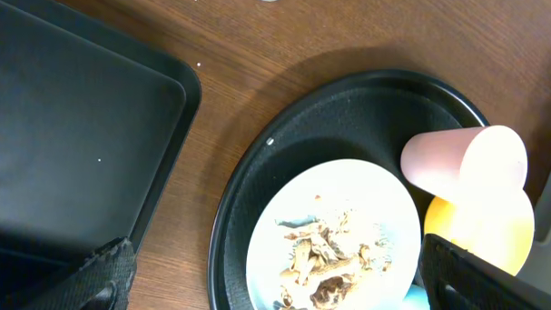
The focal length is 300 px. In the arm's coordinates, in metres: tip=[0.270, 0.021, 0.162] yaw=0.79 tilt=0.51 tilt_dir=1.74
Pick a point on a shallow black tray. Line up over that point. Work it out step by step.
Shallow black tray: at (70, 138)
Where the gripper would land: (218, 175)
Error right in the image ≈ -0.112 m
Error up in the image ≈ 0.032 m
Image right, in the arm's axes = (cos(yaw), sin(yaw)) = (cos(0.79), sin(0.79)) = (0.704, 0.710)
Image up, in the arm's axes = (-sin(yaw), cos(yaw)) = (-0.710, 0.704)
Move = error right × image right + error up × image up = -0.112 × (0.704, 0.710) + 0.032 × (-0.710, 0.704) = (-0.102, -0.057) m
New position = tip + move = (0.270, 0.021) + (-0.102, -0.057) = (0.168, -0.036) m
Length of the move = √((-0.102)² + (-0.057)²) = 0.117 m
Lined up to begin with (within 0.02 m)? 0.117 ≥ 0.02, so no
